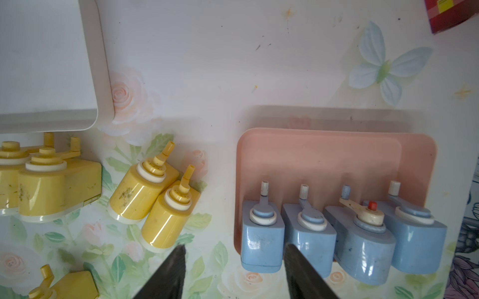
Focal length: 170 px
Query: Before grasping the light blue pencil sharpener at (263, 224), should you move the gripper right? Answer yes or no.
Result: Yes.
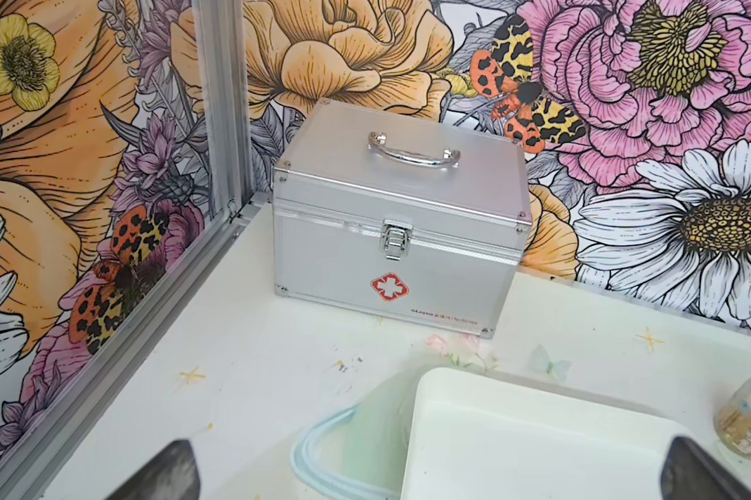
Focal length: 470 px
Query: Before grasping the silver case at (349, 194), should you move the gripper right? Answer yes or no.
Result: No.
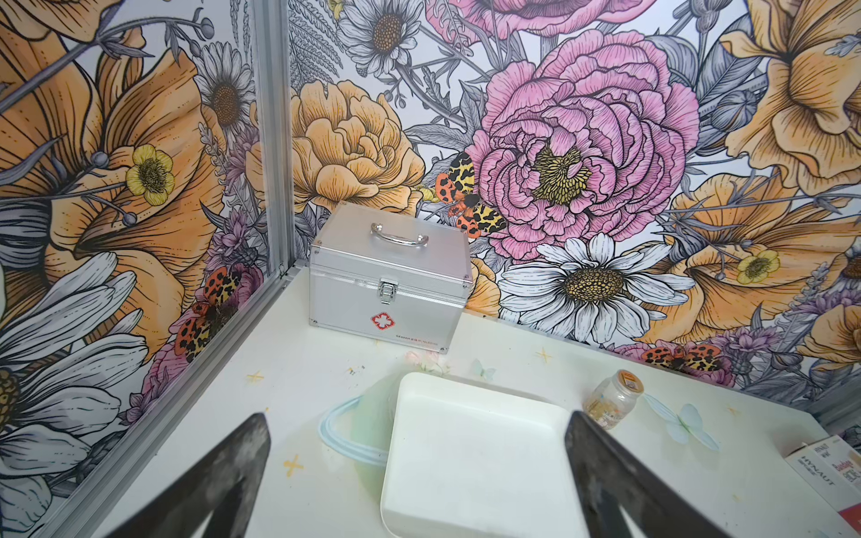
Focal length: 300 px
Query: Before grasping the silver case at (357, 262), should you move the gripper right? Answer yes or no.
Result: No.
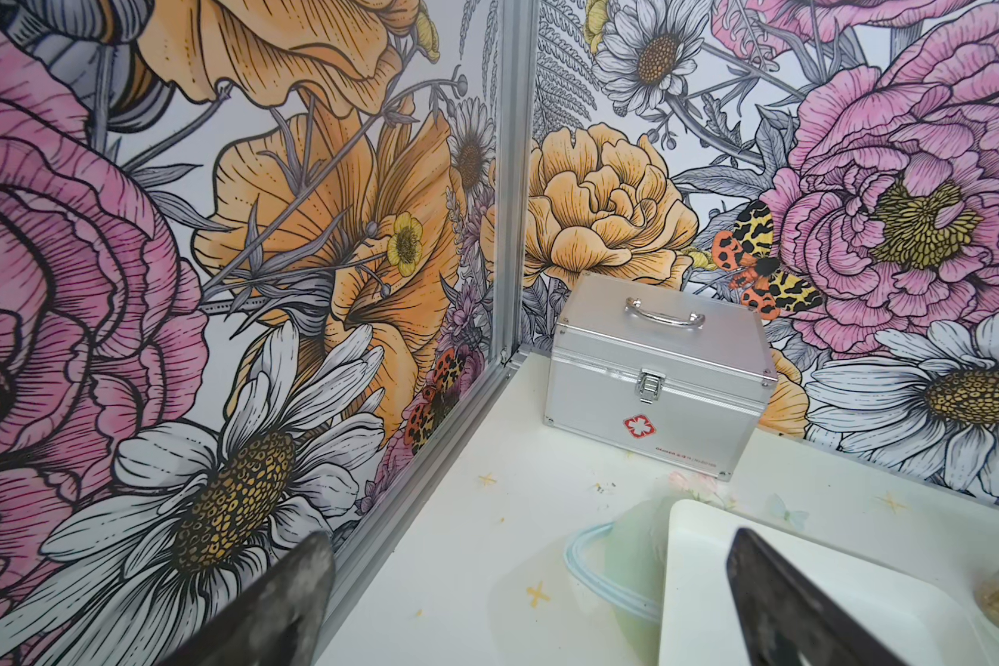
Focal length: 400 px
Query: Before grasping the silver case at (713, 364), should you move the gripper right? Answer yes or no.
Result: Yes.
